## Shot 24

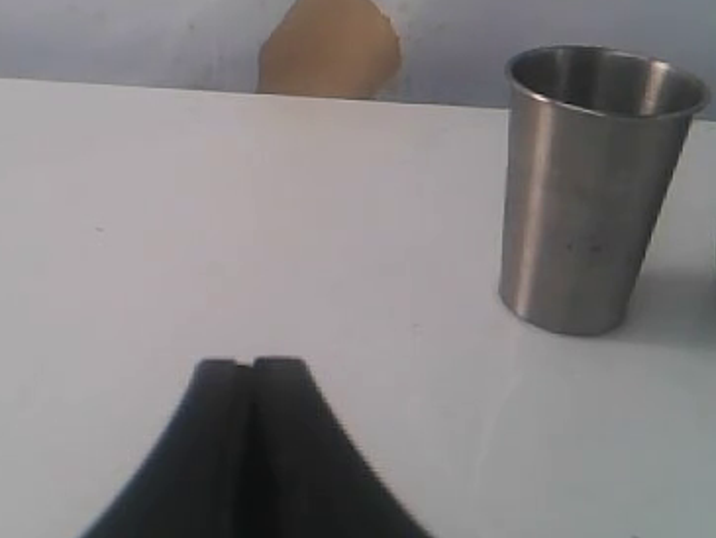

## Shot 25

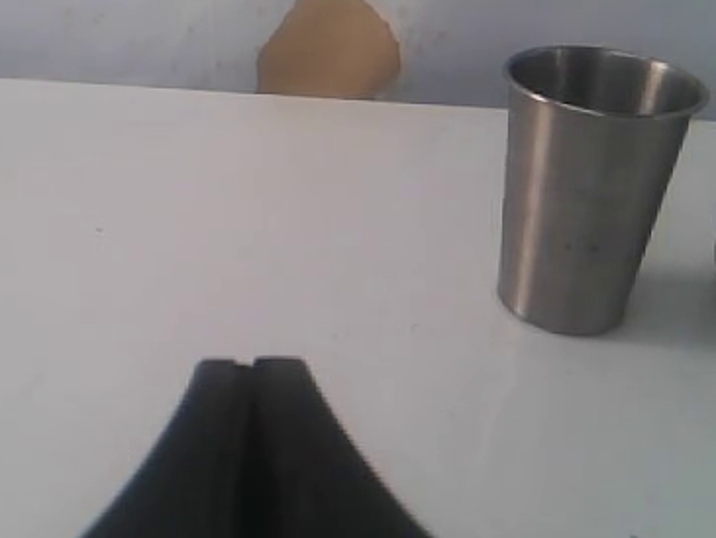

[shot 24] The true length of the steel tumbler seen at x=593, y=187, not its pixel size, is 5.7 inches.
